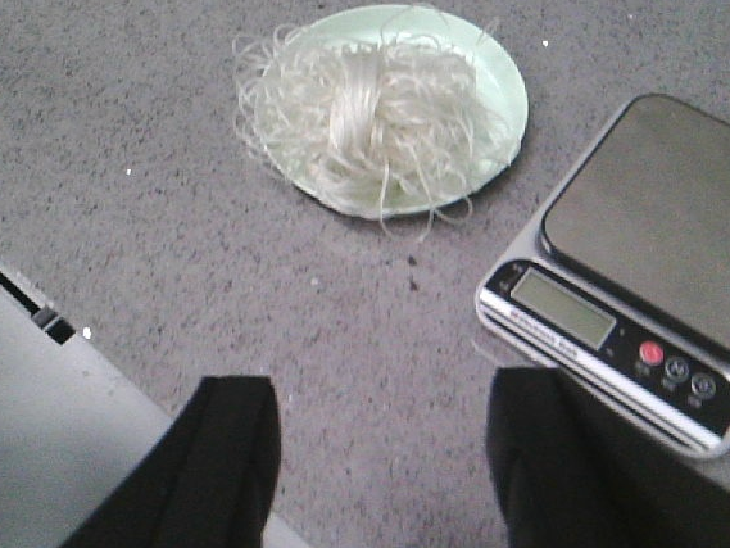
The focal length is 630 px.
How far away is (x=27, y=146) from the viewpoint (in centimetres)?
44.1

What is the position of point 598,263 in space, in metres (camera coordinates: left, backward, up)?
(-0.129, -0.349, 0.006)

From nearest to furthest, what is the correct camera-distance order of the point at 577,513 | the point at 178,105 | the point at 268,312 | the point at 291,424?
the point at 577,513, the point at 291,424, the point at 268,312, the point at 178,105

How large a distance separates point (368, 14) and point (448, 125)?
0.156 meters

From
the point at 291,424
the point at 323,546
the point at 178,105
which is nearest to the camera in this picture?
the point at 323,546

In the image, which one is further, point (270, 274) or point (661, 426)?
point (270, 274)

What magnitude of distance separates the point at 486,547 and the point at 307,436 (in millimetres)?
106

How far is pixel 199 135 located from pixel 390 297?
0.598ft

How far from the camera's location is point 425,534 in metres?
0.324

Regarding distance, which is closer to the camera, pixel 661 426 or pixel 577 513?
pixel 577 513

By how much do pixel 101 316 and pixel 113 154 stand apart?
121 mm

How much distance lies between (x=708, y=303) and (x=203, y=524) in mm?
328

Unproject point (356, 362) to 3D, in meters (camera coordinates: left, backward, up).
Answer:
(0.005, -0.365, -0.051)

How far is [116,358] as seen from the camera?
14.60 inches

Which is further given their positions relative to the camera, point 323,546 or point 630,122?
point 630,122

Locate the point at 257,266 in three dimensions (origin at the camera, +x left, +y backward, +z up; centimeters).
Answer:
(6.7, -39.4, 0.5)

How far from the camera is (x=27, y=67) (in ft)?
1.558

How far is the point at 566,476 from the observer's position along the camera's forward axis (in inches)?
3.44

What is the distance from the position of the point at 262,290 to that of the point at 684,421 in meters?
0.241

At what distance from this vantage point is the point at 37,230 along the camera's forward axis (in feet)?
1.348

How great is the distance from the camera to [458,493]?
1.088 feet

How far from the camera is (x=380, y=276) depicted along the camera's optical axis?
0.389m

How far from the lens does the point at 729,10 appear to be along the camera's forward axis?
1.582ft
